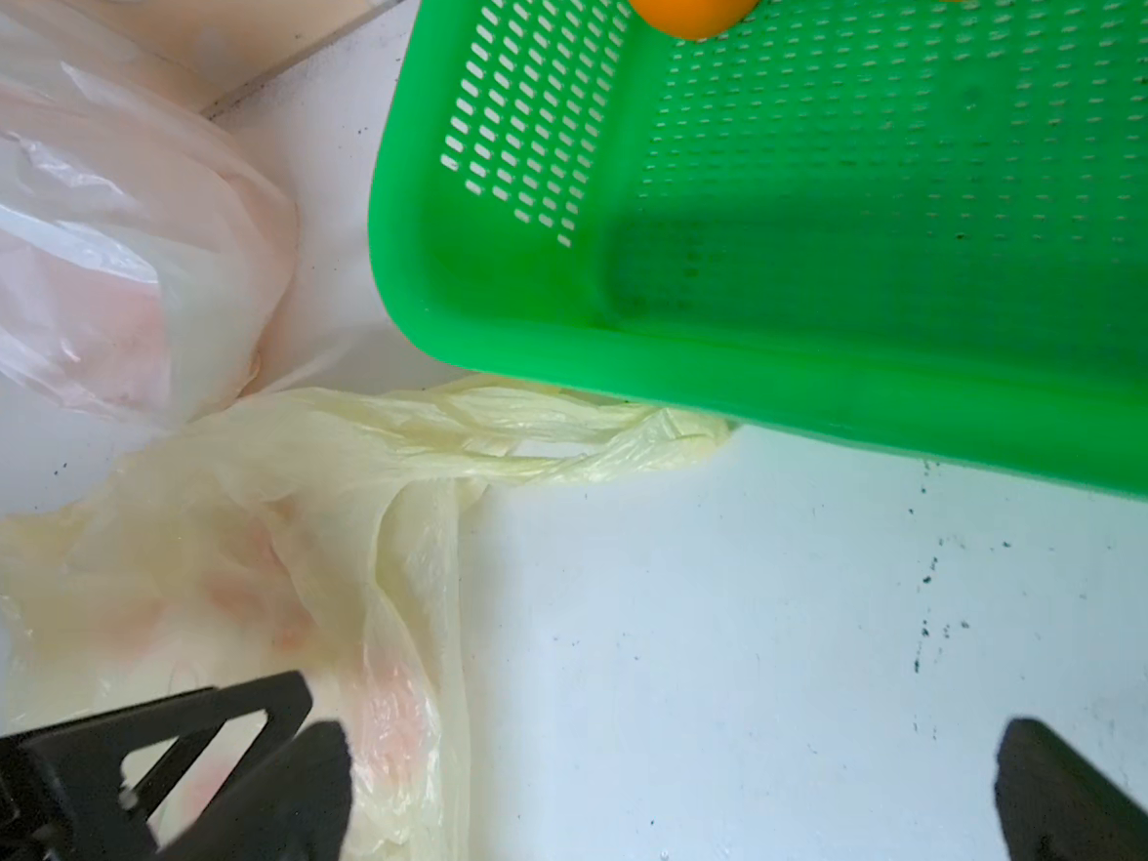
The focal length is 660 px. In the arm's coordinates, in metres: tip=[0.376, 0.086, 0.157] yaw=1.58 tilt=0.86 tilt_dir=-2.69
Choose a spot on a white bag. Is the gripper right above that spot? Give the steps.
White bag: pixel (55, 209)
Where the gripper would land: (861, 673)
Gap right in the picture: about -0.338 m
Gap up in the picture: about 0.184 m
Picture right, in the arm's axes = (cos(yaw), sin(yaw)) = (cos(1.58), sin(1.58)) = (-0.009, 1.000)
Picture up, in the arm's axes = (-sin(yaw), cos(yaw)) = (-1.000, -0.009)
Move = gap right * picture right + gap up * picture up = -0.338 * (-0.009, 1.000) + 0.184 * (-1.000, -0.009) = (-0.181, -0.340) m
Target = tip + move = (0.376, 0.086) + (-0.181, -0.340) = (0.195, -0.254) m
Distance to move = sqrt((-0.181)^2 + (-0.340)^2) = 0.385 m
Lined up (within 0.02 m)? 0.385 >= 0.02, so no
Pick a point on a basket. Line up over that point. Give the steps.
Basket: pixel (1122, 228)
Where the gripper would land: (861, 673)
Gap right in the picture: about 0.093 m
Gap up in the picture: about 0.130 m
Picture right, in the arm's axes = (cos(yaw), sin(yaw)) = (cos(1.58), sin(1.58)) = (-0.009, 1.000)
Picture up, in the arm's axes = (-sin(yaw), cos(yaw)) = (-1.000, -0.009)
Move = gap right * picture right + gap up * picture up = 0.093 * (-0.009, 1.000) + 0.130 * (-1.000, -0.009) = (-0.131, 0.092) m
Target = tip + move = (0.376, 0.086) + (-0.131, 0.092) = (0.245, 0.178) m
Distance to move = sqrt((-0.131)^2 + 0.092^2) = 0.160 m
Lined up before the move (within 0.02 m)? 0.160 >= 0.02, so no
